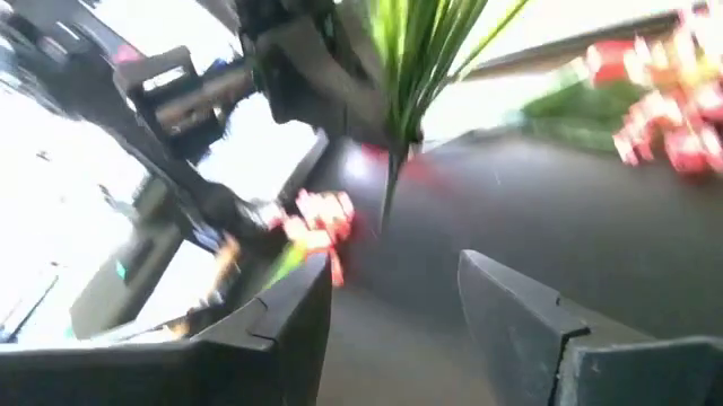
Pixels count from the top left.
[INFO] the point at [397, 325] depth: 15.6 inches
[INFO] the point at [540, 71] depth: 18.5 inches
[INFO] the point at [524, 267] depth: 13.3 inches
[INFO] the point at [566, 20] depth: 18.7 inches
[INFO] the point at [155, 204] depth: 36.7 inches
[INFO] the point at [401, 232] depth: 18.7 inches
[INFO] the point at [155, 204]–the point at [401, 232] distance: 29.4 inches
[INFO] viewer distance to the point at [574, 171]: 14.1 inches
